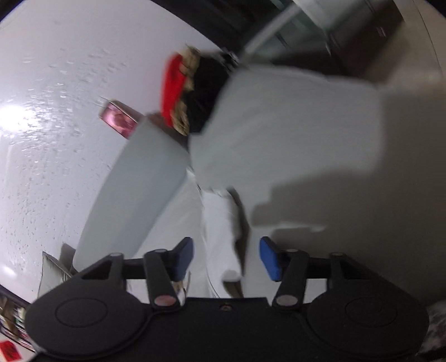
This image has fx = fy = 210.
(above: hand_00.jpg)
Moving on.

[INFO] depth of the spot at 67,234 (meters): 0.825
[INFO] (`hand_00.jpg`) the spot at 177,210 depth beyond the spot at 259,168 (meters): 0.329
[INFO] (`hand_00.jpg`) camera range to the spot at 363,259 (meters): 0.099
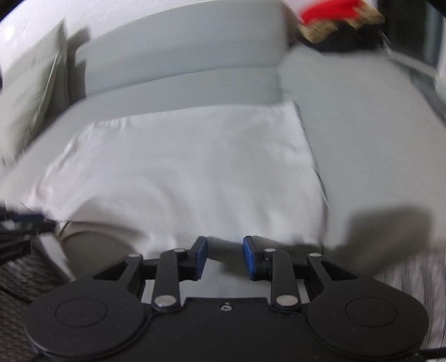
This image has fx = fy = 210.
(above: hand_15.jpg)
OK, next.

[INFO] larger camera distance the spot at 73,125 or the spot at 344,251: spot at 73,125
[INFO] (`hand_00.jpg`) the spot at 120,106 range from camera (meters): 0.633
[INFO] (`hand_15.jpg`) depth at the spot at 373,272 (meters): 0.131
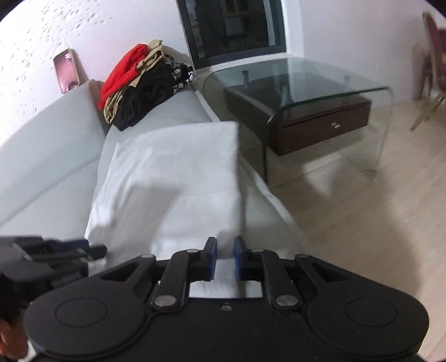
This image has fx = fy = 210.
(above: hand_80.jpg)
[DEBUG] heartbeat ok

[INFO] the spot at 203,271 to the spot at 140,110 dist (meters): 0.417
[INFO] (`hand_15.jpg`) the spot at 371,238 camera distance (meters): 0.144
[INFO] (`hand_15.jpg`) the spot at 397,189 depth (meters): 0.150
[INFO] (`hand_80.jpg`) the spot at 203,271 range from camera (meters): 0.092
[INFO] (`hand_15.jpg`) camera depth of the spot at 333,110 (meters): 0.255
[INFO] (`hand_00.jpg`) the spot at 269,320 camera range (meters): 0.049
